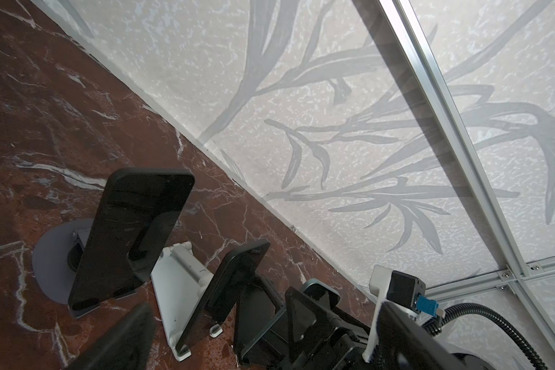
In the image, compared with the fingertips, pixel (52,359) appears lower.
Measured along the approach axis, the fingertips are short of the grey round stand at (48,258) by 12.4 cm.
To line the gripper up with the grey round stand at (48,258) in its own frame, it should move 21.4 cm to the left and 8.8 cm down.
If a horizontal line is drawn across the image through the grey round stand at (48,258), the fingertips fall below it.
